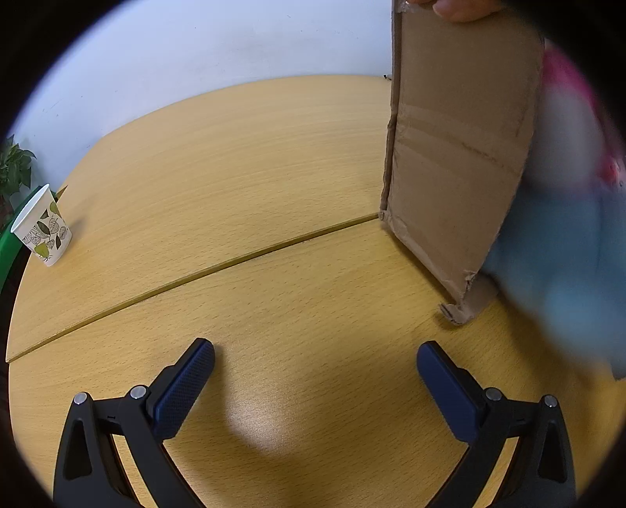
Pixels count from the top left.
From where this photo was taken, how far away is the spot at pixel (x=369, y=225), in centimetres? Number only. 15.8
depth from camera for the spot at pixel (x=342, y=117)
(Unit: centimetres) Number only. 29.8
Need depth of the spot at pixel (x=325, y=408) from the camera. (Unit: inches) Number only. 3.7
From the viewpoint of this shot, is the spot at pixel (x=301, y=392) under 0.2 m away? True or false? True.
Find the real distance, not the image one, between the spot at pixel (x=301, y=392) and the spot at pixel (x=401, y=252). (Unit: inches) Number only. 4.0
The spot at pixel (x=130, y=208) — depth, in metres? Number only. 0.178
